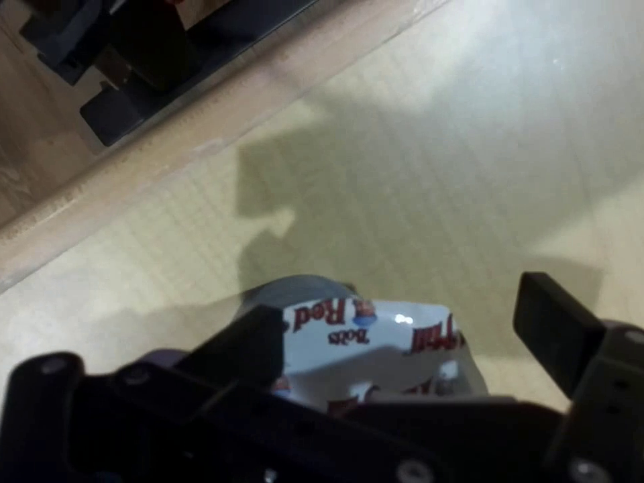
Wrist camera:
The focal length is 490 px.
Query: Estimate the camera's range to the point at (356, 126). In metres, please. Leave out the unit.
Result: 0.217
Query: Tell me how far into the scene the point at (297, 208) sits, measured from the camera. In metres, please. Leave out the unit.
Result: 0.218
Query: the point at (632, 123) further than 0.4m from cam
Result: nope
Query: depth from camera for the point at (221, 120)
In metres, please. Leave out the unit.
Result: 0.207
